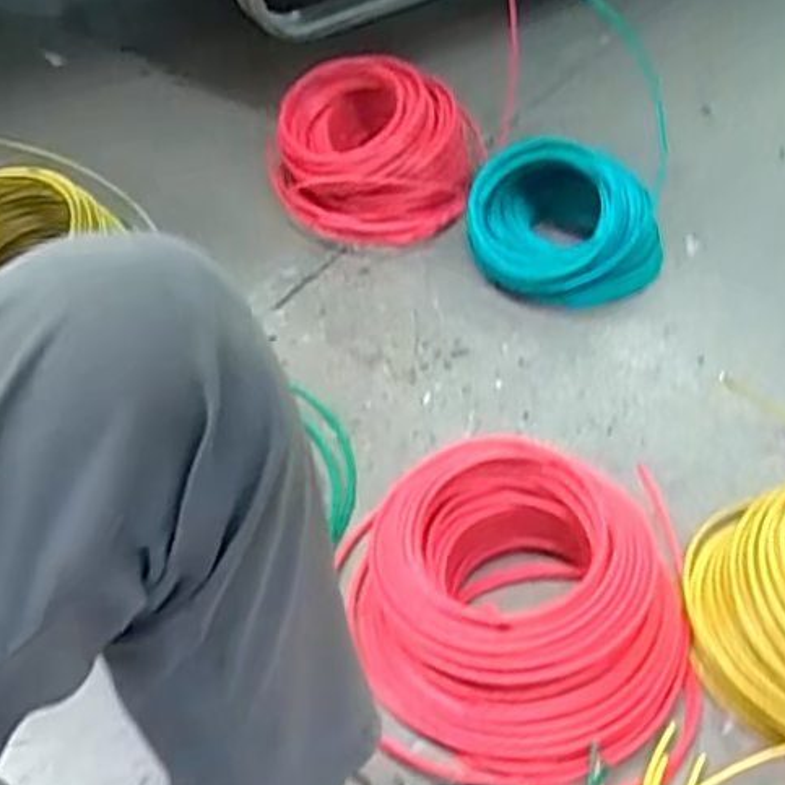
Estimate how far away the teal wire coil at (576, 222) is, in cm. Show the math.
Opposite edges: (465, 222), (658, 222)
Real size ≈ 21.5 cm
Apparent size = 658 - 465 = 193 px
Focal length ≈ 980 px
Distance = focal length × real size / apparent size = 980 × 21.5 / 193 = 109.2 cm
